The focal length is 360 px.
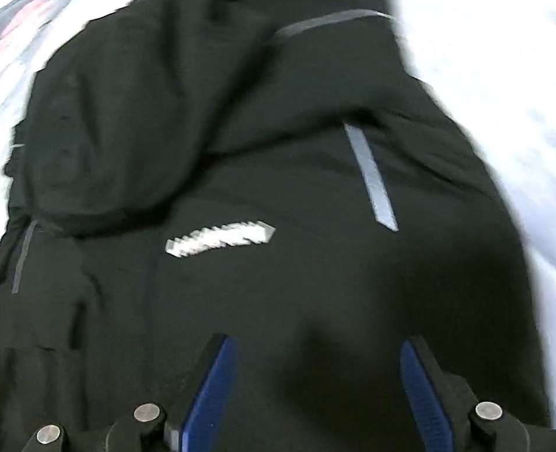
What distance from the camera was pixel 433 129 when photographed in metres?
0.22

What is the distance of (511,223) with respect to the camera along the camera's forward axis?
0.18 meters

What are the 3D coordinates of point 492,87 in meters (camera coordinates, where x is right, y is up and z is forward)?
(0.159, 0.110, 0.225)

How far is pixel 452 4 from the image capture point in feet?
0.86

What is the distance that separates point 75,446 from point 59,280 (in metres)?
0.29

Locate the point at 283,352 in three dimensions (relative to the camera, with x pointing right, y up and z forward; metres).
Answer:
(0.002, -0.074, 0.204)

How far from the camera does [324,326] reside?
20.1 centimetres

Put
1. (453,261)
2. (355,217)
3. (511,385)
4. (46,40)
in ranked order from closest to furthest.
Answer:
(511,385) → (453,261) → (355,217) → (46,40)

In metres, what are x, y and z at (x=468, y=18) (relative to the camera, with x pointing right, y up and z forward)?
(0.164, 0.193, 0.253)

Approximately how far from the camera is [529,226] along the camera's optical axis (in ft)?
0.61

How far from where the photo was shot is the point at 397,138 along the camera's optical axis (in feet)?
0.75

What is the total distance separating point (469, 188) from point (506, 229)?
35 mm

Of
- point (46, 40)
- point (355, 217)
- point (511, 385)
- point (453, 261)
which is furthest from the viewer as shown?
point (46, 40)

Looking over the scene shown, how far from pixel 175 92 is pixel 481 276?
235mm

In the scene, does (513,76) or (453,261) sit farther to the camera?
(513,76)

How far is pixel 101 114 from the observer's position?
246 millimetres

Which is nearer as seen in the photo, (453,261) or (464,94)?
(453,261)

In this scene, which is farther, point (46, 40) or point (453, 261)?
point (46, 40)

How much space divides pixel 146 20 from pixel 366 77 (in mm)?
195

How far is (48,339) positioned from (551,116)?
46.9 centimetres

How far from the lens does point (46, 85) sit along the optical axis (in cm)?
28.9

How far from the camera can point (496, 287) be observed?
0.560 feet

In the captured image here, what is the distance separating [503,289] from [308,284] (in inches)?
4.54
